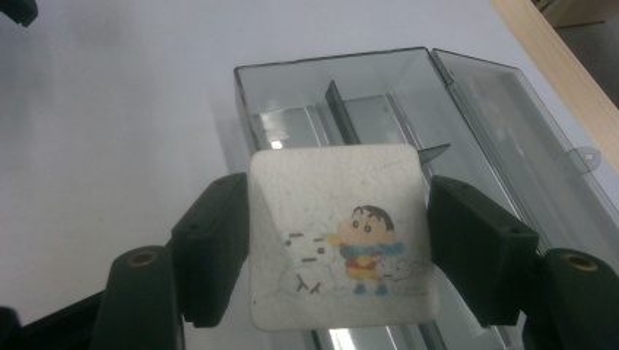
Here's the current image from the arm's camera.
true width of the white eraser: 5 centimeters
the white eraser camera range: 8 centimeters
